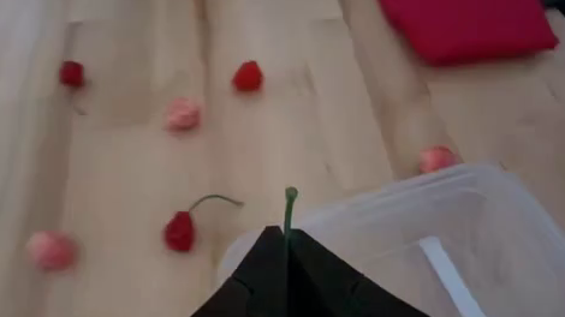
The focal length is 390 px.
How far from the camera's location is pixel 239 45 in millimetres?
372

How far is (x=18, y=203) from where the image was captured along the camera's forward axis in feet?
0.896

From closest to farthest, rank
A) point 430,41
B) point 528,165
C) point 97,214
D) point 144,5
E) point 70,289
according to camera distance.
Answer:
point 70,289 < point 97,214 < point 528,165 < point 430,41 < point 144,5

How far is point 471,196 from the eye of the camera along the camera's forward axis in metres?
0.279

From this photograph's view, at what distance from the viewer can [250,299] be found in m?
0.064

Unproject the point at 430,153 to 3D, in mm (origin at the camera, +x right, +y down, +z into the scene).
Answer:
(103, -3, 283)

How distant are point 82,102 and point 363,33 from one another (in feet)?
0.870

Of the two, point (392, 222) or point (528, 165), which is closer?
point (392, 222)

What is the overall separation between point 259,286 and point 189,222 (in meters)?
0.192

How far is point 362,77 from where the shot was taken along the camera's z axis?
34.6 cm

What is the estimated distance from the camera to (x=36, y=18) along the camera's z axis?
0.402 metres

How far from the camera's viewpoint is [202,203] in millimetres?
275

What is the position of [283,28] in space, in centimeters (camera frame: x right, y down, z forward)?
(-0.1, -12.6, 38.5)

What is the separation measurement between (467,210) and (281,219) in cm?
12.5

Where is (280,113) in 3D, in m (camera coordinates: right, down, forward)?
(-0.002, -0.037, 0.323)

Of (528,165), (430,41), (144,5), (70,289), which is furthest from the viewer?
(144,5)

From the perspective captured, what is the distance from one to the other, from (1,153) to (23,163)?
0.026m

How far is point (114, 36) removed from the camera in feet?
1.257

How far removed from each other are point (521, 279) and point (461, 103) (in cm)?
14.4

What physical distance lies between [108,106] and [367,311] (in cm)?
32.1

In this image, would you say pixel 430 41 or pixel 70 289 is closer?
pixel 70 289

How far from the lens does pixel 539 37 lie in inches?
13.64
